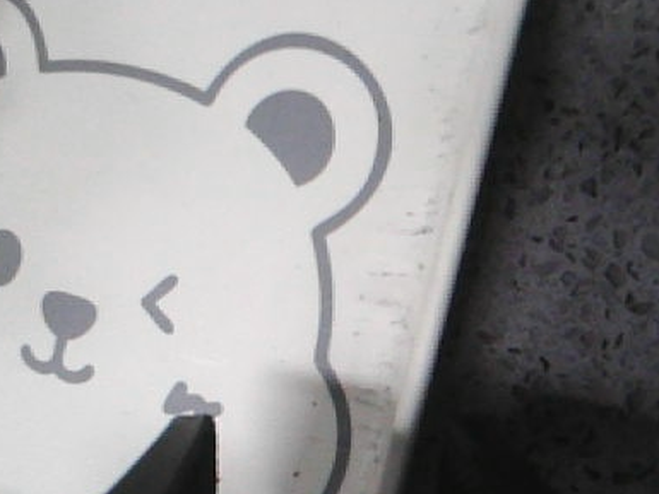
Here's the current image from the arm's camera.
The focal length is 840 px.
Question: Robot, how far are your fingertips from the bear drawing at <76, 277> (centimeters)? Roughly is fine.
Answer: About 6 centimeters from the bear drawing at <76, 277>.

